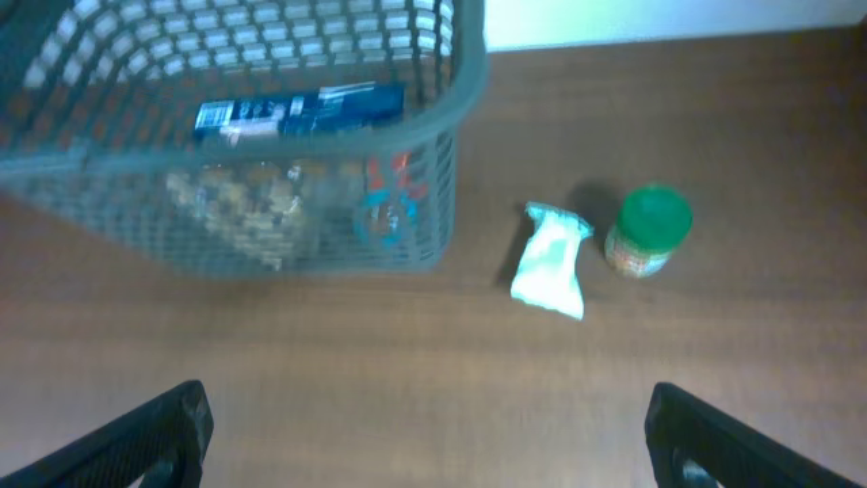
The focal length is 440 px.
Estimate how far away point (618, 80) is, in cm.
63.2
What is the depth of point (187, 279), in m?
0.560
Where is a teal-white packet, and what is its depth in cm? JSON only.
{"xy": [546, 289], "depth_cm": 45.7}
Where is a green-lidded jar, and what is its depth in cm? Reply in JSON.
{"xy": [648, 232], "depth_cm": 42.1}
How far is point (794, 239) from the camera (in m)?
0.487
